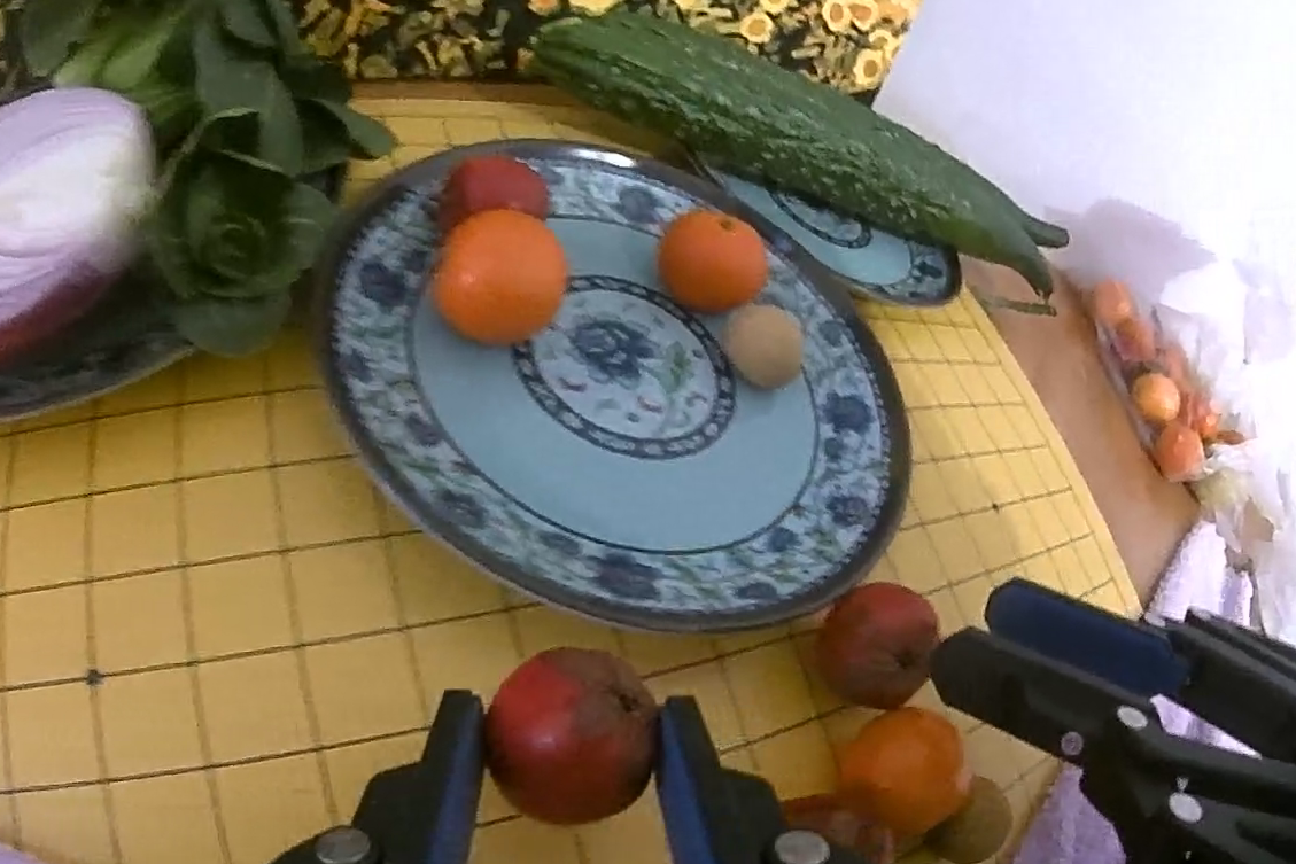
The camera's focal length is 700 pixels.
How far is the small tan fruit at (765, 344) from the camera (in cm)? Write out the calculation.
True size ≈ 2.6 cm
Edges: (746, 304), (786, 385)
Apparent size = √((786 − 746)² + (385 − 304)²) = 90 px
Depth = focal length × true size ÷ apparent size = 700 × 2.6 ÷ 90 = 20.2 cm
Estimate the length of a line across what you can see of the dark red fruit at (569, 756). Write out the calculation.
True size ≈ 3.0 cm
Edges: (564, 826), (578, 648)
Apparent size = √((578 − 564)² + (826 − 648)²) = 179 px
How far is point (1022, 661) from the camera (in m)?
0.123
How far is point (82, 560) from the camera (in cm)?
13.2
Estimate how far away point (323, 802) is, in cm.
12.7
